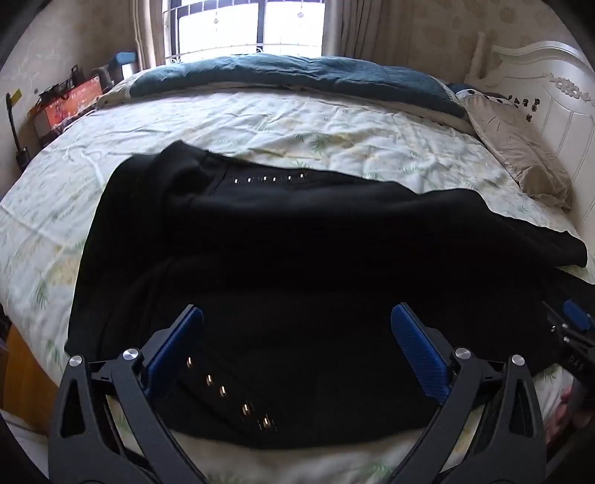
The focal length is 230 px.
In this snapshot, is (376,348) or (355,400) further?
(376,348)

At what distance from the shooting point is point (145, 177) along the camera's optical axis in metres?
0.166

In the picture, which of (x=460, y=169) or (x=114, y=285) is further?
(x=460, y=169)

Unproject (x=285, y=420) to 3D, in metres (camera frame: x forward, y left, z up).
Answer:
(0.111, 0.007, -0.113)

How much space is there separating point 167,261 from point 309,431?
0.530 ft

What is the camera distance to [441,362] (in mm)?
61

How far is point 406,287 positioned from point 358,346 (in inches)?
2.65

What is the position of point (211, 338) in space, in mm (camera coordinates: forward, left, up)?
(139, 58, -67)

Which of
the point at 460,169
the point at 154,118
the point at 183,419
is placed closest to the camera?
the point at 183,419

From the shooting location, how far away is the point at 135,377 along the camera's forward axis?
0.166 ft

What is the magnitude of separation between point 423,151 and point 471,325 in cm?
39.0

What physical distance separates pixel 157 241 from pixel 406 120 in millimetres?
676

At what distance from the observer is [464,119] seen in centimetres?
57.2

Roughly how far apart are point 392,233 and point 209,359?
169 mm

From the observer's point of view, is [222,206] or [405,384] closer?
[405,384]

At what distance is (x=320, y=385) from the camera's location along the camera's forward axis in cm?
12.7

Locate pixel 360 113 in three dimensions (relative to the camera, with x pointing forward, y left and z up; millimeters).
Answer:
(518, -165, 332)

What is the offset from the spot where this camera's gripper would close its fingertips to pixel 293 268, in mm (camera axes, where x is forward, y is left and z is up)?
(43, 2, 14)

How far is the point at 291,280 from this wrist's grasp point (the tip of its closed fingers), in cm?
4.1

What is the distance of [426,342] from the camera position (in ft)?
0.244

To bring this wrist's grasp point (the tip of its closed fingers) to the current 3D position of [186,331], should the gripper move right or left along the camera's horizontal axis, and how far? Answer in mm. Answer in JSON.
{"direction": "left", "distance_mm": 49}

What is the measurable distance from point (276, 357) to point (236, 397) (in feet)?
0.127

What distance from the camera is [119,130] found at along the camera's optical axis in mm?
425

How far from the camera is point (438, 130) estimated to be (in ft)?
1.782

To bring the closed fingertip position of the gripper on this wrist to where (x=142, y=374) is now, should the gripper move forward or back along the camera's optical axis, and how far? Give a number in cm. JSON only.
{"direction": "back", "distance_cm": 7.5}

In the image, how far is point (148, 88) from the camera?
632mm

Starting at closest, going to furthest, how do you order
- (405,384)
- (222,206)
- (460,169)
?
(405,384)
(222,206)
(460,169)
